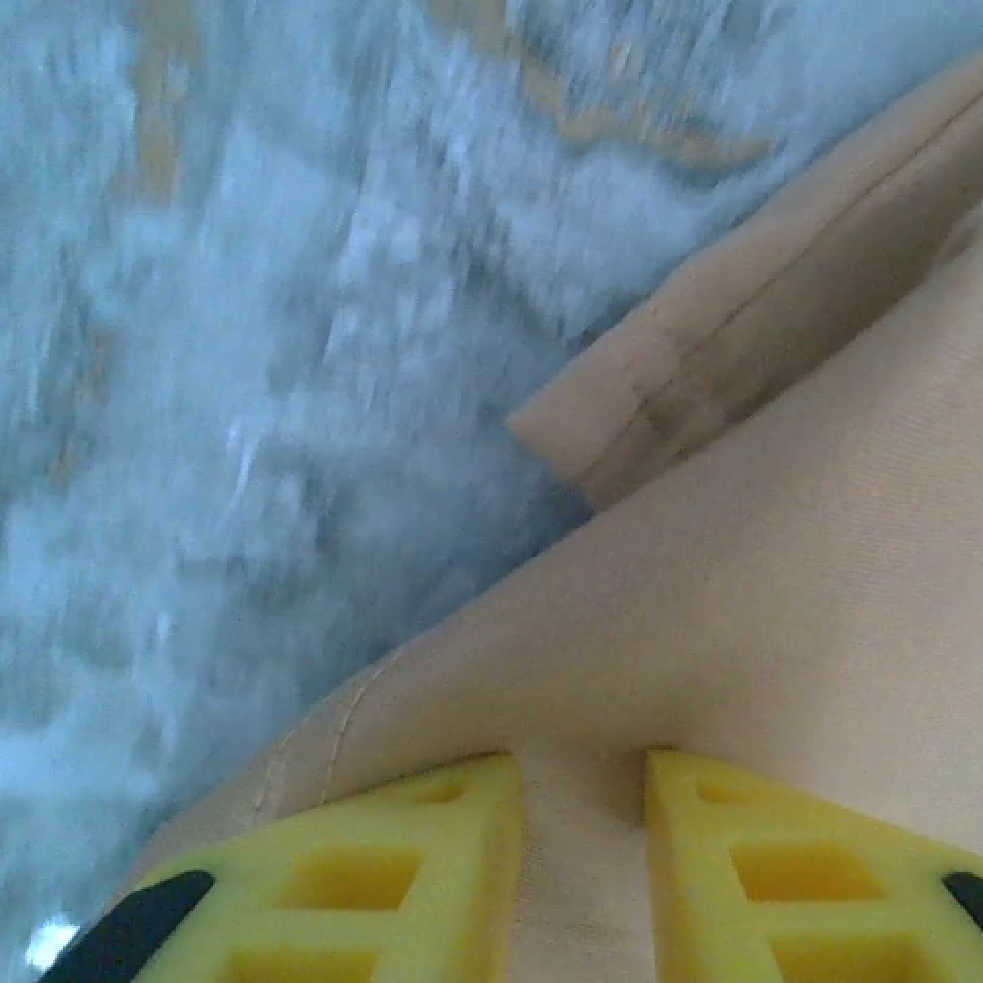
The cloth seen at (916, 594), left or right of the fingertips, and how much? Write numbers in words.

Right by four centimetres.

